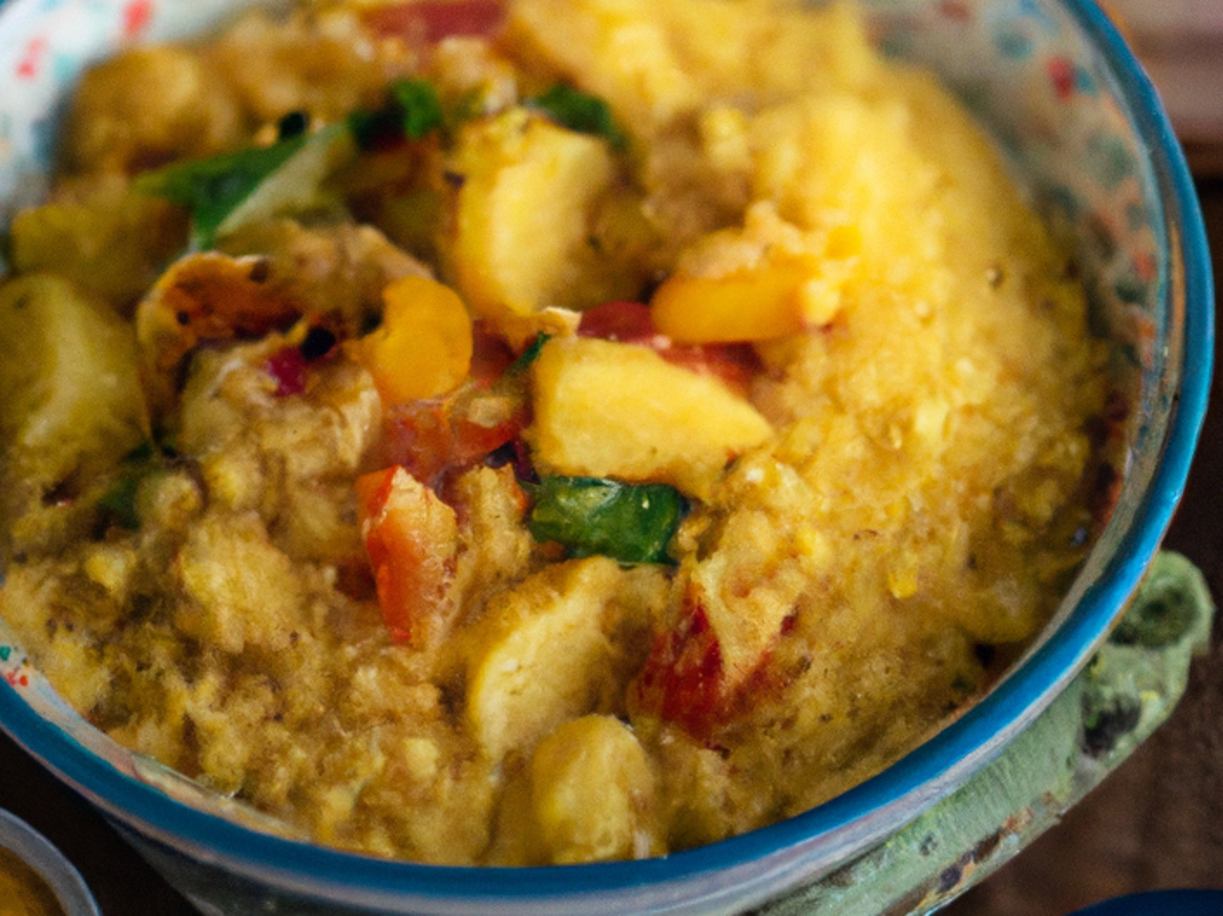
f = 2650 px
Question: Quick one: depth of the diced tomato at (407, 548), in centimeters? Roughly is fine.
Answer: 32

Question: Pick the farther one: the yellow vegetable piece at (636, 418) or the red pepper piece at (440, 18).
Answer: red pepper piece

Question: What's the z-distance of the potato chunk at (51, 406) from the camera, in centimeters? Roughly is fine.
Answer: 34

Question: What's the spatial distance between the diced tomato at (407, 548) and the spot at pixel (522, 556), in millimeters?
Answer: 14

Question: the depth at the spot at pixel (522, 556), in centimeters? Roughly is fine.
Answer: 32

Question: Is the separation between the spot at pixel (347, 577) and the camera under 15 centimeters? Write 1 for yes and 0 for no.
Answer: 0

